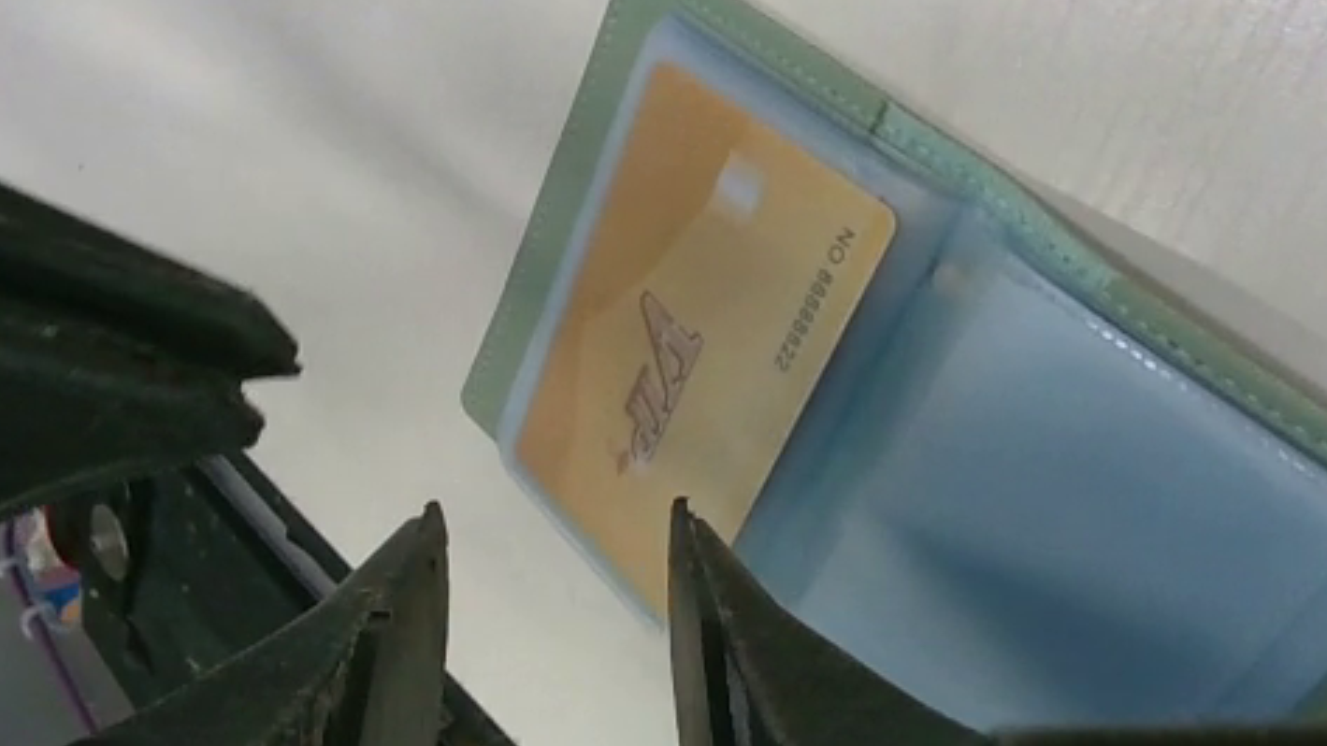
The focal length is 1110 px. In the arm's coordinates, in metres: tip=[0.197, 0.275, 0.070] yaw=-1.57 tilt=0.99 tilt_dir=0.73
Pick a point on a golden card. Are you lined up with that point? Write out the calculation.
Golden card: pixel (736, 251)
Spot straight below the gripper: (766, 477)
Offset right in the image ≈ -0.007 m
Offset up in the image ≈ 0.037 m
Image right, in the arm's axes = (cos(yaw), sin(yaw)) = (cos(-1.57), sin(-1.57)) = (0.001, -1.000)
Image up, in the arm's axes = (-sin(yaw), cos(yaw)) = (1.000, 0.001)
Move = offset right · image right + offset up · image up = -0.007 · (0.001, -1.000) + 0.037 · (1.000, 0.001) = (0.037, 0.007) m
New position = tip + move = (0.197, 0.275) + (0.037, 0.007) = (0.234, 0.282) m
Length of the move = √(0.037² + 0.007²) = 0.038 m
Lined up (within 0.02 m)? 0.038 ≥ 0.02, so no
